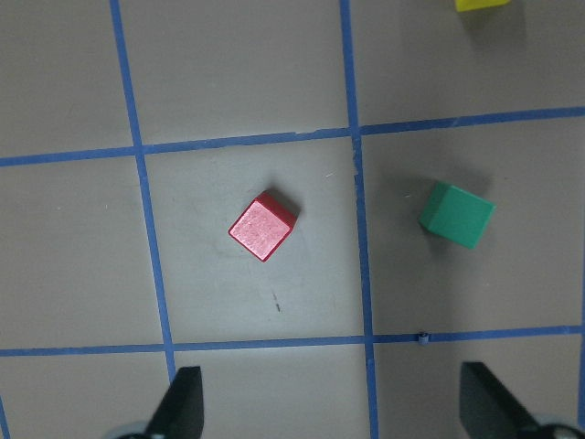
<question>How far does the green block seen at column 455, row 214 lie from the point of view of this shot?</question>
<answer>It's 0.409 metres away.</answer>
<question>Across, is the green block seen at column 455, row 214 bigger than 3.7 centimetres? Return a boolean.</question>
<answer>True</answer>
